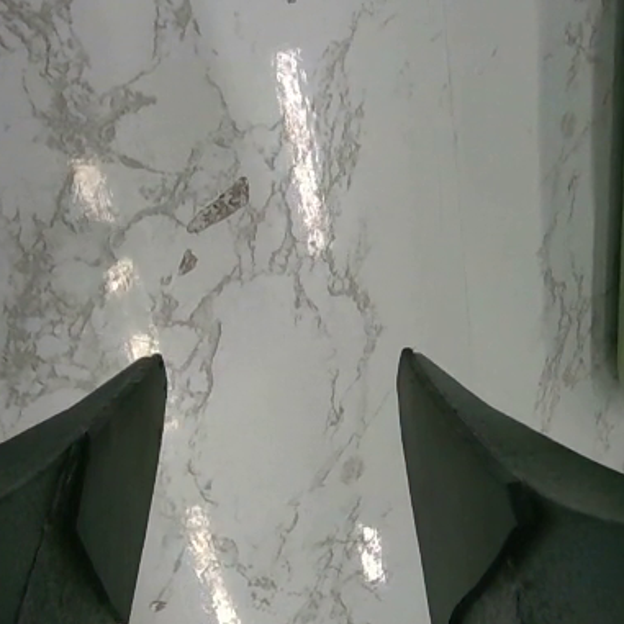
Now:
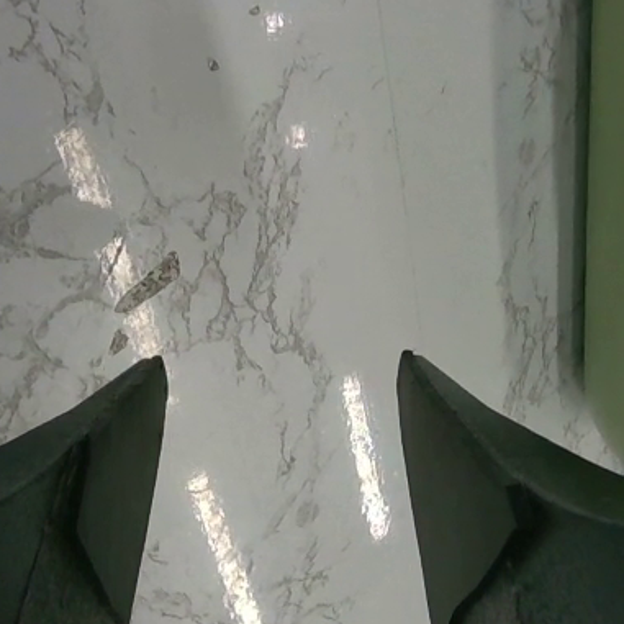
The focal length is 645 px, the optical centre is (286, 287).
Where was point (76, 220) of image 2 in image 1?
[157, 132]
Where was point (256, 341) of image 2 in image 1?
[314, 280]
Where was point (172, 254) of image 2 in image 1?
[243, 180]
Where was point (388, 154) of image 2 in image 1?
[443, 109]
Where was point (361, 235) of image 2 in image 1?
[415, 185]
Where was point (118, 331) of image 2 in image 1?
[188, 251]
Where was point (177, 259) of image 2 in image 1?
[247, 185]
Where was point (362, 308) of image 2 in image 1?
[413, 261]
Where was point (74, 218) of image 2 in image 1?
[156, 130]
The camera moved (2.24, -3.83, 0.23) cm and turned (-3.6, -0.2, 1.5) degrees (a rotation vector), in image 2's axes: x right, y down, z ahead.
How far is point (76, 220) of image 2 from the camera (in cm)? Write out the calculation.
Match in image 1: (157, 132)
Lens distortion: small
Without the rotation = (157, 132) rotated by (3.6, 0.2, -1.5) degrees = (153, 92)
Parallax in y = 92 − 220 = -128 px
Pixels from centre = 92 − 287 = -195 px
Depth = (focal length × move down − pixels from centre × move ahead) ÷ parallax = (645 × (-3.83) − (-195) × 0.23) ÷ (-128) = (-2470.35 − (-44.85)) ÷ (-128) = -2425.5 ÷ (-128) = 18.9 cm
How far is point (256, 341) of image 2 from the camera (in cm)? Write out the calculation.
Match in image 1: (314, 280)
Lens distortion: small
Without the rotation = (314, 280) rotated by (3.6, 0.2, -1.5) degrees = (316, 239)
Parallax in y = 239 − 341 = -102 px
Pixels from centre = 239 − 287 = -48 px
Depth = (focal length × move down − pixels from centre × move ahead) ÷ parallax = (645 × (-3.83) − (-48) × 0.23) ÷ (-102) = (-2470.35 − (-11.04)) ÷ (-102) = -2459.31 ÷ (-102) = 24.1 cm
